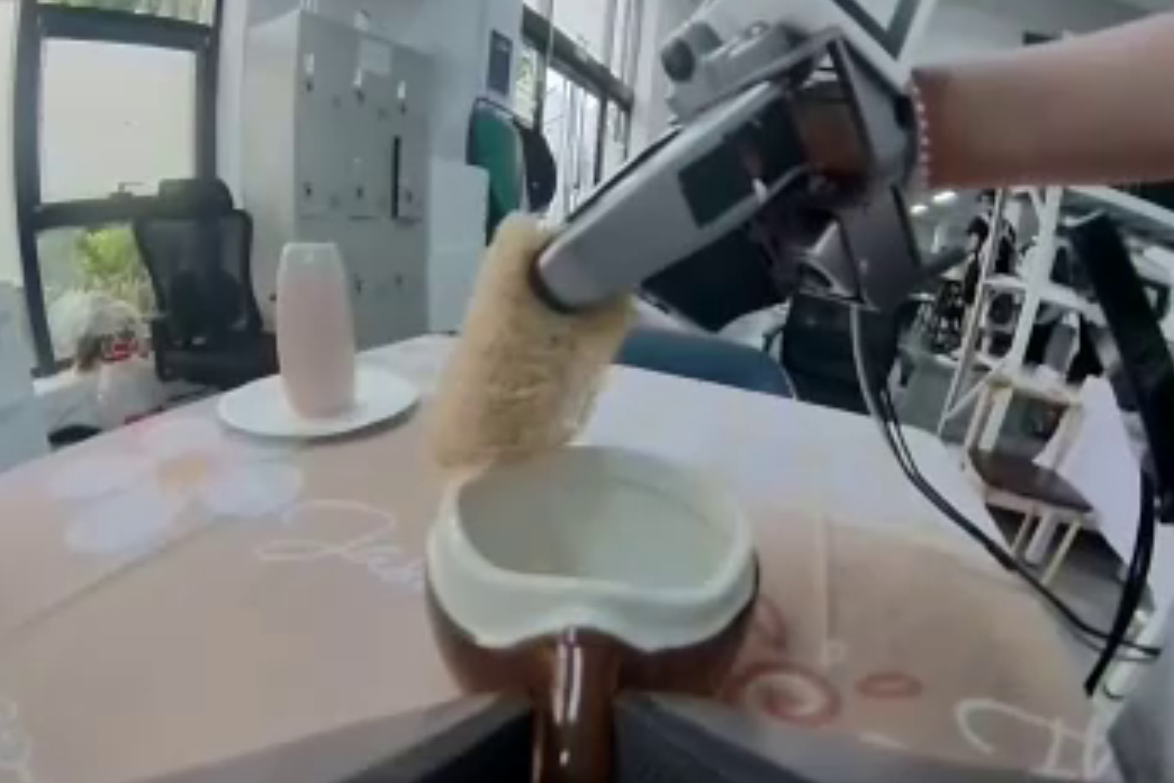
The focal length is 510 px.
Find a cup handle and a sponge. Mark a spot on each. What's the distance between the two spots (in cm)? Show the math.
Cup handle: pixel (571, 723), depth ≈ 10.4 cm
Sponge: pixel (521, 383), depth ≈ 17.0 cm
Offset across the image ≈ 8.4 cm
Depth offset = 17.0 - 10.4 = 6.6 cm
Total distance = √(offset across the image² + depth offset²) = √(8.4² + 6.6²) = 10.7 cm
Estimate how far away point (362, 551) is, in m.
0.225
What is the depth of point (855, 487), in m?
0.323
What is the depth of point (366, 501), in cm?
26.6
